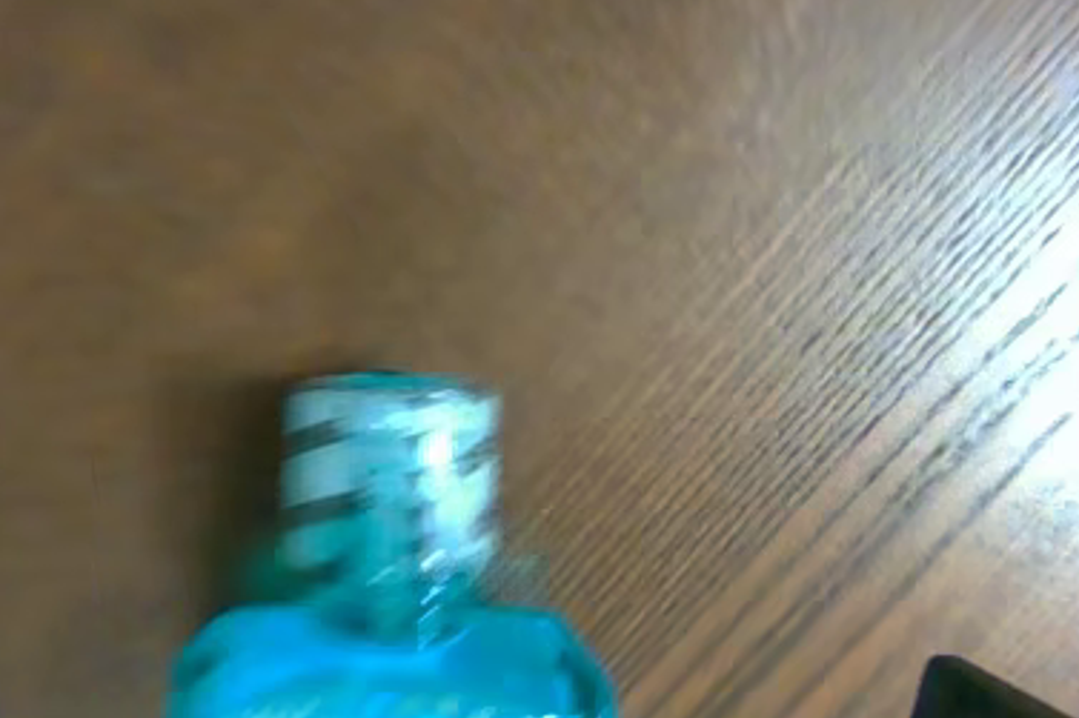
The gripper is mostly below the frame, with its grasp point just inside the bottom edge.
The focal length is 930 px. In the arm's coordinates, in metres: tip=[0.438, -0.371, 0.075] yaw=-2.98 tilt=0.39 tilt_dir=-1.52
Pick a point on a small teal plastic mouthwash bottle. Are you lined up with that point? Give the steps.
Small teal plastic mouthwash bottle: at (390, 716)
Spot straight below the gripper: (439, 588)
Gap right in the image ≈ -0.008 m
Gap up in the image ≈ -0.019 m
Image right, in the arm's axes = (cos(yaw), sin(yaw)) = (cos(-2.98), sin(-2.98)) = (-0.987, -0.161)
Image up, in the arm's axes = (-sin(yaw), cos(yaw)) = (0.161, -0.987)
Move = gap right × image right + gap up × image up = -0.008 × (-0.987, -0.161) + (-0.019) × (0.161, -0.987) = (0.005, 0.020) m
New position = tip + move = (0.438, -0.371) + (0.005, 0.020) = (0.443, -0.351) m
Distance to move = √(0.005² + 0.020²) = 0.021 m
Lined up (within 0.02 m)? 0.021 ≥ 0.02, so no
